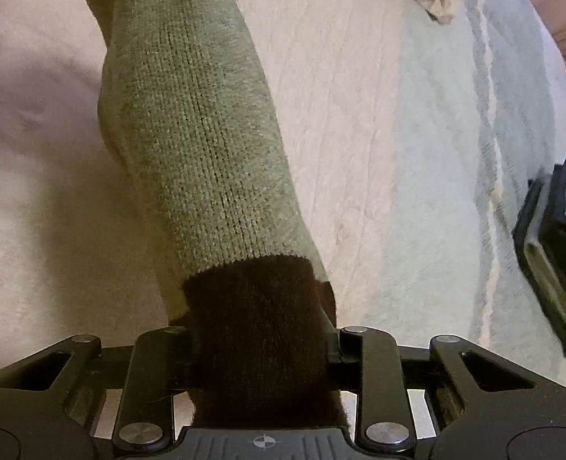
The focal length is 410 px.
Operator: Quick one: depth of the surface at [458, 415]? Report lengths in mm. Number only.
Robot: 65
Operator: Give me the depth of the surface at [466, 26]. Report lengths in mm. Number only.
Robot: 763
Operator: Estimate how far from the lens the surface at [13, 11] is. Report lengths in mm. Number only.
Robot: 295
Operator: Compare the depth of the surface at [465, 85] and the surface at [389, 142]. Which is farther?
Robot: surface at [465, 85]
Operator: What's the range from the camera to the surface at [529, 275]? Report lengths in mm. Number only.
Robot: 674
